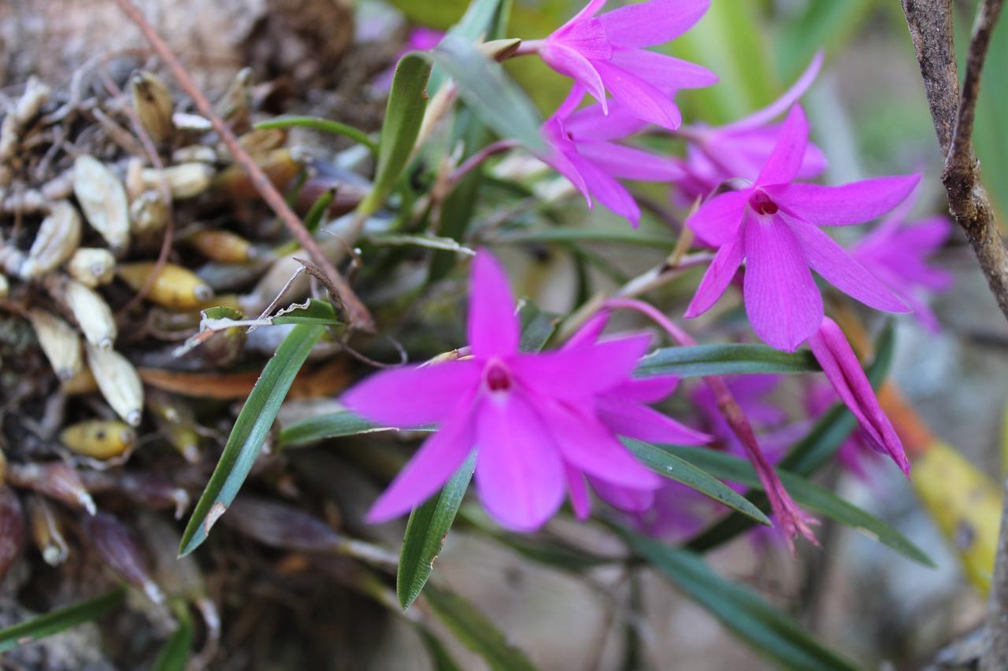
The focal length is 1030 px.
Query: does the leaf with torn tip at [249, 433] sit closer to the lens than pixel [182, 322] does
Yes or no?
Result: Yes
Query: Tell which is farther away: the magenta flower petal at [842, 198] or pixel [752, 152].
Result: Pixel [752, 152], I'd say.
Query: Depth-wise, pixel [483, 344] or pixel [783, 246]: which comes first?
Result: Pixel [483, 344] is nearer.
Query: How far is the leaf with torn tip at [249, 433] away from pixel [182, 322]?
Result: Around 0.037 m.
Query: Range to the pink orchid flower at [508, 414]?
Result: Close to 0.112 m.
Query: what is distance between the magenta flower petal at [842, 198] and pixel [752, 152]
Result: They're about 0.055 m apart.
Query: Please estimate how far the pink orchid flower at [508, 414] lies from pixel [783, 246].
Result: Just about 0.045 m.
